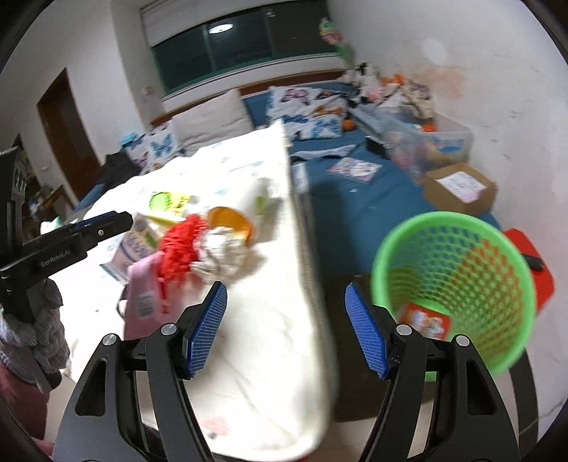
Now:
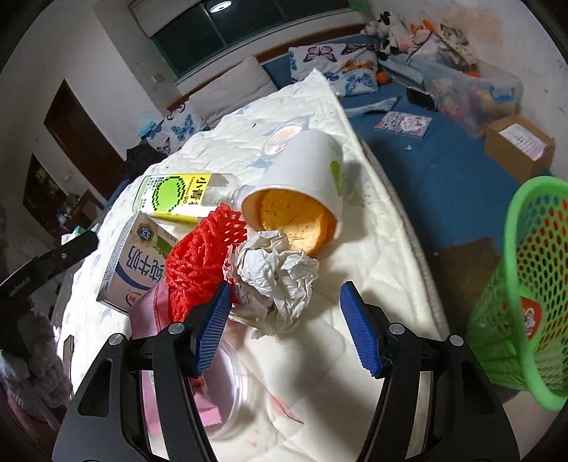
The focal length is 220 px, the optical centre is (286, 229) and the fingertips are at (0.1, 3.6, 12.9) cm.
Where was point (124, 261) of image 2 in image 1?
[125, 241]
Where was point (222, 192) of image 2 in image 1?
[194, 207]
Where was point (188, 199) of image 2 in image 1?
[173, 208]
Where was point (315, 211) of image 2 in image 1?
[245, 223]
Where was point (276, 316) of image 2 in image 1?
[222, 272]
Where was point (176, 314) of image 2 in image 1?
[165, 271]
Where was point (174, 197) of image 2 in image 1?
[163, 205]
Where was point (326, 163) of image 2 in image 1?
[253, 197]
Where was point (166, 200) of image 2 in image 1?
[158, 206]
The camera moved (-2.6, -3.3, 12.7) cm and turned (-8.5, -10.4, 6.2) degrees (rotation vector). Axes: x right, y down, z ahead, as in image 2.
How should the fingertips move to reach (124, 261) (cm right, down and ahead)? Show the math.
Same point in image 1: (125, 241)
Lens distortion: too large to triangulate
Estimated depth ≈ 16.8 cm
Right of the camera ≈ -15.7 cm
Down from the camera ≈ 3.1 cm
From the fingertips = (right, down, depth) - fingertips = (-15.7, 3.1, 16.8) - (0.1, 3.6, 12.9) = (-15.8, -0.5, 3.9) cm
Between the fingers? no
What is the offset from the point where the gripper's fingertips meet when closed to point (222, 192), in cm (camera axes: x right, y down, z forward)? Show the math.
Same point in image 1: (194, 207)
Lens distortion: too large to triangulate
Estimated depth ≈ 19.1 cm
Right of the camera ≈ -5.8 cm
Down from the camera ≈ -3.4 cm
From the fingertips = (right, down, depth) - fingertips = (-5.8, -3.4, 19.1) - (0.1, 3.6, 12.9) = (-5.9, -7.0, 6.2) cm
Between the fingers? no
